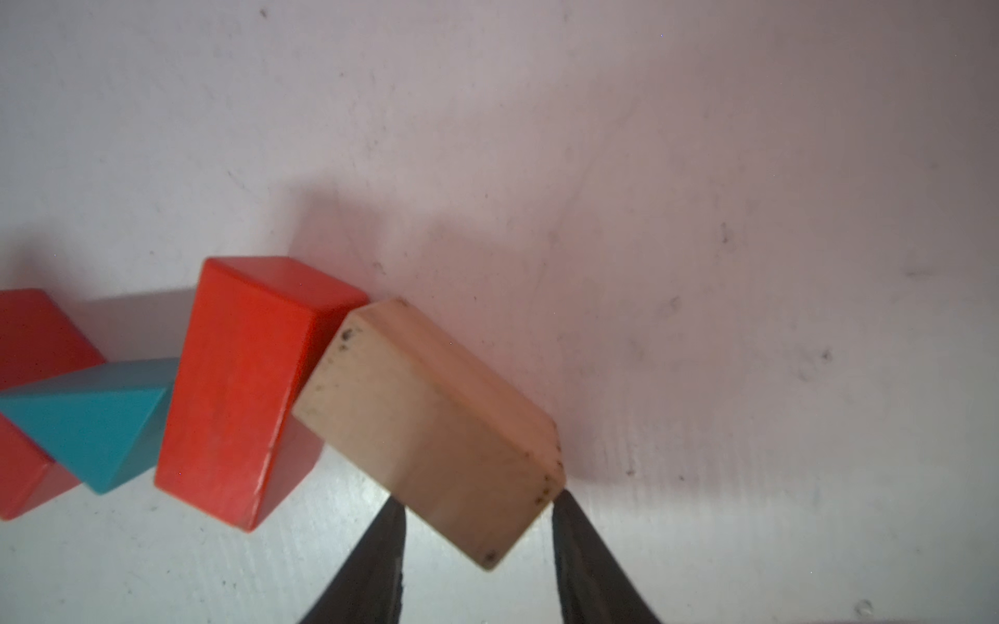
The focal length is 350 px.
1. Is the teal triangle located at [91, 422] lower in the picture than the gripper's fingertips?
No.
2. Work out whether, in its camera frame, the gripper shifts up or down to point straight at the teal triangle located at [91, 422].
up
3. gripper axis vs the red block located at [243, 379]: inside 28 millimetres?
No.
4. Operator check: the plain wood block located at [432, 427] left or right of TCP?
left
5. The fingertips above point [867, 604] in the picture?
Yes.
